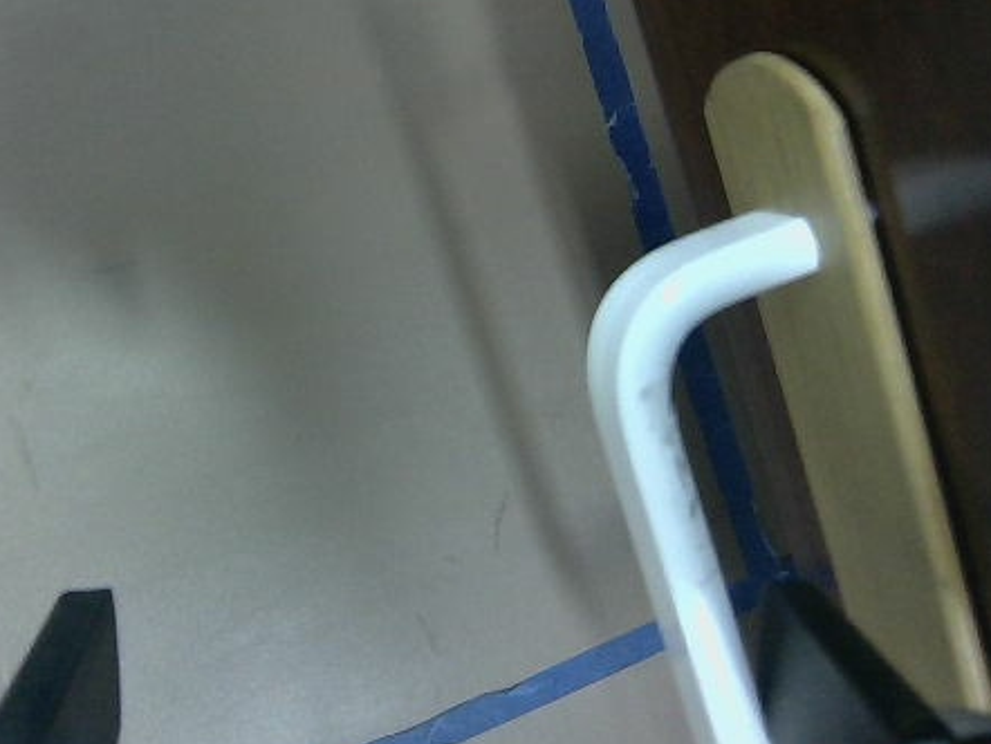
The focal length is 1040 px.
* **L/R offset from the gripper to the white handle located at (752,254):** right by 5.4 centimeters
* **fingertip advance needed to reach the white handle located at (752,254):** 1.6 centimeters
